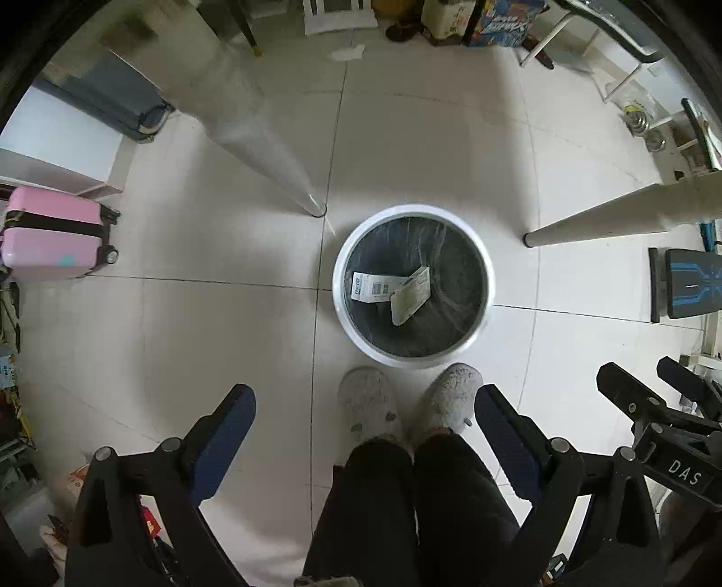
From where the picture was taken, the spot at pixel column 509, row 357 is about 661 mm away.
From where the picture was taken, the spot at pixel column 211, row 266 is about 645 mm away.
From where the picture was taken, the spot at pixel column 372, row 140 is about 625 mm away.
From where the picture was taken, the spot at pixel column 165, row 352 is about 663 mm away.
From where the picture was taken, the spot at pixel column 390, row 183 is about 633 mm away.
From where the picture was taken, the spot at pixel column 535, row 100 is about 598 mm away.
